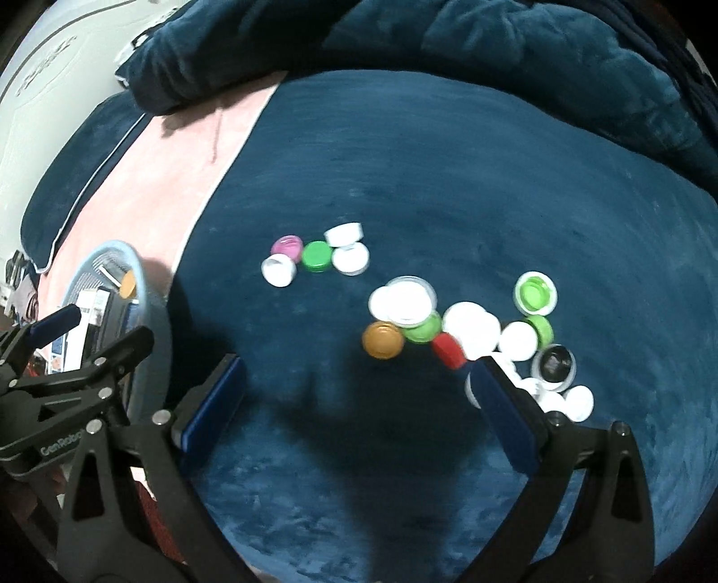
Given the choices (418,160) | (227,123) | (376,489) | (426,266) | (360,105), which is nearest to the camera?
(376,489)

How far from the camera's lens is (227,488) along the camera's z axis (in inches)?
7.37

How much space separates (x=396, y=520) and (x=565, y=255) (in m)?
0.275

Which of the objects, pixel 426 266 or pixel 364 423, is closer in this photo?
pixel 364 423

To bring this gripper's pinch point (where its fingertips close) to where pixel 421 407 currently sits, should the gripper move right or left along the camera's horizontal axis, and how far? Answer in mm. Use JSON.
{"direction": "right", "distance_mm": 45}

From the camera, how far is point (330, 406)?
20.0cm

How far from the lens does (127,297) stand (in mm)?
213

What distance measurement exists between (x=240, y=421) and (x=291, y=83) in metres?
0.531

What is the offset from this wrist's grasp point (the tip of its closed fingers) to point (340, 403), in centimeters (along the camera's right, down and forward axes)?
(-1.5, 4.8, 7.0)

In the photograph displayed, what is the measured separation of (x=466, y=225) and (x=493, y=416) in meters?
0.191

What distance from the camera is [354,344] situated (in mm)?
213

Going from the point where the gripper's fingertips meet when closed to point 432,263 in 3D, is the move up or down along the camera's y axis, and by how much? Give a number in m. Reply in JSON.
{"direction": "up", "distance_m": 0.062}

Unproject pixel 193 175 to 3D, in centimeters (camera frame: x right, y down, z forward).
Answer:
(-25.4, -18.2, 34.0)

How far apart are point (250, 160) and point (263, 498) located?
1.293 feet

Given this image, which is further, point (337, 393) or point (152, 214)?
point (152, 214)

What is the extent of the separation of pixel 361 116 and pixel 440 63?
184mm

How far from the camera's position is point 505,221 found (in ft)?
0.748

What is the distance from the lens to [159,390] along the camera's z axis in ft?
0.614

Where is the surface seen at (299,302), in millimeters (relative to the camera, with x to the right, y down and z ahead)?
(-51, 8, 236)

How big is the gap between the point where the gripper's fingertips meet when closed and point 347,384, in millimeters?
82

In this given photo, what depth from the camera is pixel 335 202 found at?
26.6 centimetres

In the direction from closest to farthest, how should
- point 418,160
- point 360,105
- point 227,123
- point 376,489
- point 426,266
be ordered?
point 376,489 → point 426,266 → point 418,160 → point 360,105 → point 227,123

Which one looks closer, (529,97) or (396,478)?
(396,478)

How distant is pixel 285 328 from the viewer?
230 mm

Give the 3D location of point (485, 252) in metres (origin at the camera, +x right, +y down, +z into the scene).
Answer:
(0.113, -0.036, 0.223)

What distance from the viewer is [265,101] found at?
0.376m

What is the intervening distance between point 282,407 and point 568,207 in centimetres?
34.4
